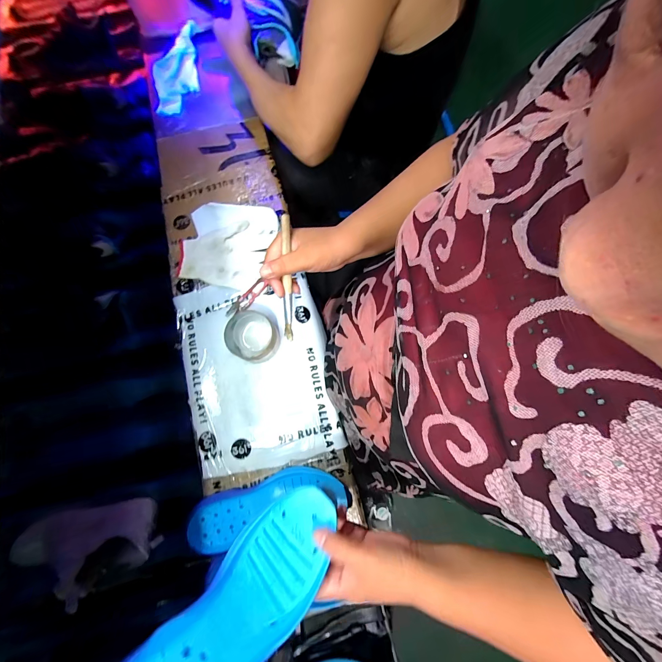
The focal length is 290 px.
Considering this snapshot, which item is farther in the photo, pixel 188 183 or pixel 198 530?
pixel 188 183

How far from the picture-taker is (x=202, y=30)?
2.410 feet

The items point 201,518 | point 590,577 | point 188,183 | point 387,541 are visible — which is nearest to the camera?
point 590,577

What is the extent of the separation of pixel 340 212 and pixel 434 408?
0.762m

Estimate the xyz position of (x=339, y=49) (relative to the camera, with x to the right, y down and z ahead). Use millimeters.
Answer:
(11, -390, 404)

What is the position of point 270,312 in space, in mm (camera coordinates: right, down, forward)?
(-113, -35, 542)

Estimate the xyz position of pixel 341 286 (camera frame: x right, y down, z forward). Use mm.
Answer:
(21, -86, 570)

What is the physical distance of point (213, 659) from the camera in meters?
0.240

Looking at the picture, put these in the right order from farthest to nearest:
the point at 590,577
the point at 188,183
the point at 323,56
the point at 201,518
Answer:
the point at 188,183 → the point at 201,518 → the point at 323,56 → the point at 590,577

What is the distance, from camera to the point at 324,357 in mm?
521

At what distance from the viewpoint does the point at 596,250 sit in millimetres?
63

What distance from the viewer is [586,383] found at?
14.7 centimetres

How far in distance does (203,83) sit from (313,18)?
428 millimetres

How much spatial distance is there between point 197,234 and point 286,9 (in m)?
0.479

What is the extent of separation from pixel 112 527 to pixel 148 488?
0.069m

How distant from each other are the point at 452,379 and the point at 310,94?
1.559 feet

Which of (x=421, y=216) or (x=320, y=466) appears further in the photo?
(x=320, y=466)

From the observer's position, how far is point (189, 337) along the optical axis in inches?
21.07

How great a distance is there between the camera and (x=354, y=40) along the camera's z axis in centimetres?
40.2

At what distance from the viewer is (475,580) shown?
29.1cm

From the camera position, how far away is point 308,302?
0.554 meters

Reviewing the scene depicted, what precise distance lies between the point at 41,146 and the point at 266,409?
3.013ft

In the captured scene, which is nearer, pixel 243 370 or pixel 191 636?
pixel 191 636
